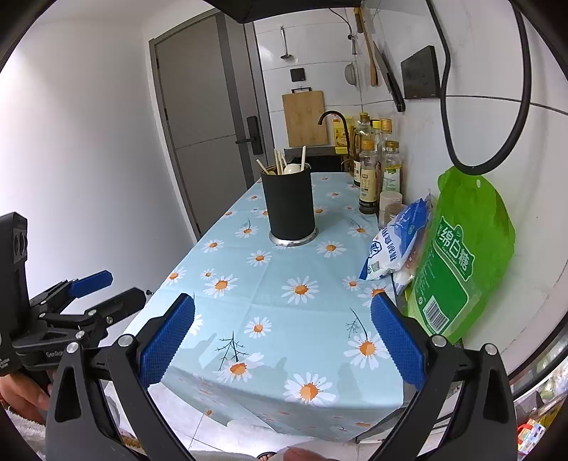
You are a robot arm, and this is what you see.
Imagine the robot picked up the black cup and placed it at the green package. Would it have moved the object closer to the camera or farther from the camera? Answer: closer
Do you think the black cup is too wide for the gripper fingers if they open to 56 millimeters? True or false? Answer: true
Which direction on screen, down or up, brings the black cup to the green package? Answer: down
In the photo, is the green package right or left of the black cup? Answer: right
